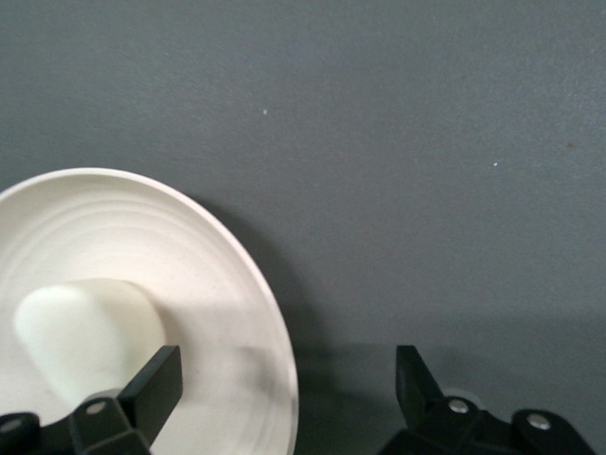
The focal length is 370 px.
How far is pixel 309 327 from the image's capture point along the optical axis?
0.179m

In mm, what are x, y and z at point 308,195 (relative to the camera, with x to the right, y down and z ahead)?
(1, -16, 178)

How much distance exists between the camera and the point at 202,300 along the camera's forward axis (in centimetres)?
17.9

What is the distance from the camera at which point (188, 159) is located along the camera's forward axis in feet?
0.613

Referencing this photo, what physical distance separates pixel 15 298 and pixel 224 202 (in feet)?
0.408

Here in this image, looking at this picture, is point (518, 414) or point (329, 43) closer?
point (518, 414)

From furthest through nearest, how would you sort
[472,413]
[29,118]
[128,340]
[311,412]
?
[29,118] → [311,412] → [128,340] → [472,413]

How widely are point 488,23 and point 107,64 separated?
7.46 inches

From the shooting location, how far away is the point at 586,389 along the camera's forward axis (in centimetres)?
16.1

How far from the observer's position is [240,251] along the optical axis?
0.161 meters

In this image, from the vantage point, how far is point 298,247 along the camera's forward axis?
0.587 feet

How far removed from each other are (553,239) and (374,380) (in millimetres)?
104

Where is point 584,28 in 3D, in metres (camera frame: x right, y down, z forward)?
(0.121, -0.087, 0.158)

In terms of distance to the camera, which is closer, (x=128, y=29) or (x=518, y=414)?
(x=518, y=414)

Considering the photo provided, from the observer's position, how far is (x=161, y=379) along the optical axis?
134 mm

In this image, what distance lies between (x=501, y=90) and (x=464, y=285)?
0.090 m

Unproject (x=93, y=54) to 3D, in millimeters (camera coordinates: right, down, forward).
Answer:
(-113, -93, 193)

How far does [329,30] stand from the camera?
174mm

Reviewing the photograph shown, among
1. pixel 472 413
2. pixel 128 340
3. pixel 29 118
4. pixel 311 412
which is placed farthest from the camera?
pixel 29 118

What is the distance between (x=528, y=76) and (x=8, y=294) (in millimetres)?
279

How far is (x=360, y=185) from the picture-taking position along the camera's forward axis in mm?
174

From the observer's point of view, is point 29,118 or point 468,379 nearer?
point 468,379

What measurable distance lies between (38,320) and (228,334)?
0.079 metres
